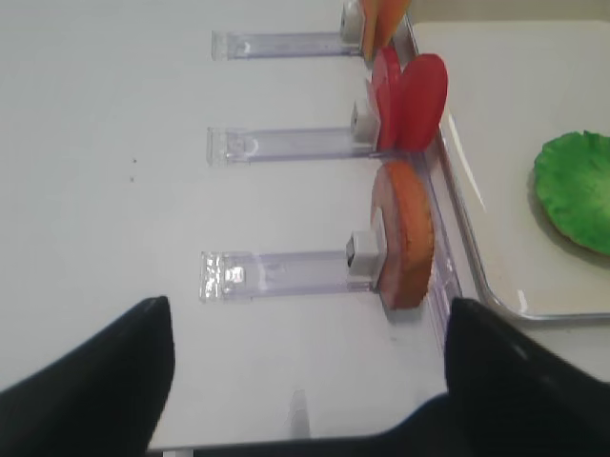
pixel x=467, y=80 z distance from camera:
46.2 centimetres.
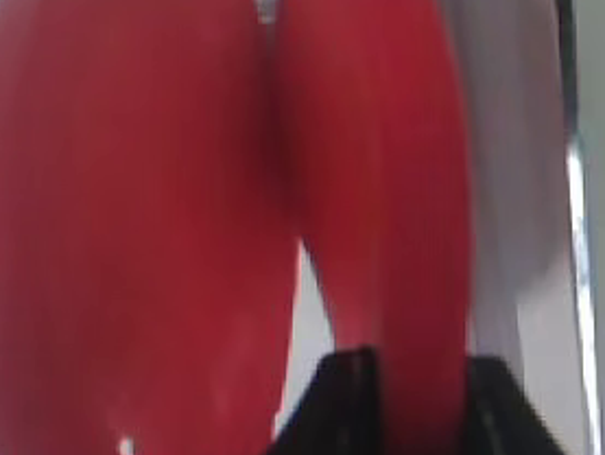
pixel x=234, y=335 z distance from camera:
14.5 centimetres.
